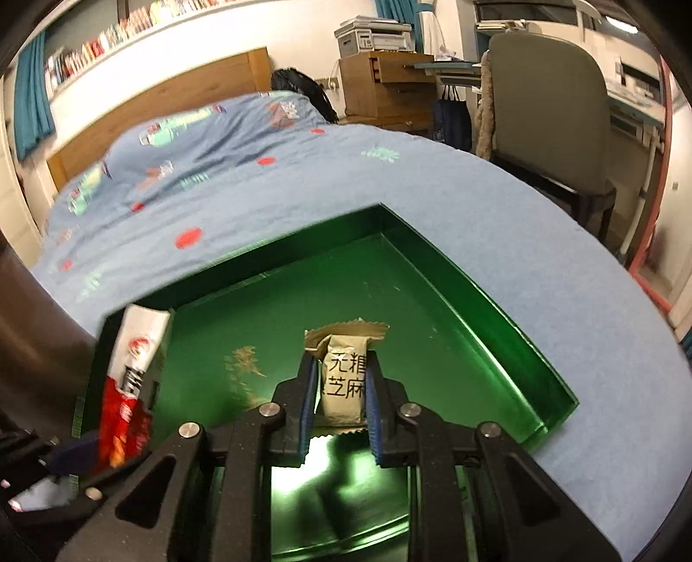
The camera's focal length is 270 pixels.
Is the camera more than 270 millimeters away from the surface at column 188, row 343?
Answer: No
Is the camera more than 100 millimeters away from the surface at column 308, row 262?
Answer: Yes
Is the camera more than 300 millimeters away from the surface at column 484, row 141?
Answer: Yes
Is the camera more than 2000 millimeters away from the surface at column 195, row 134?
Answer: No
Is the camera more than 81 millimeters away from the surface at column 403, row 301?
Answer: Yes
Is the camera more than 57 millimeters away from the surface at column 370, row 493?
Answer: Yes
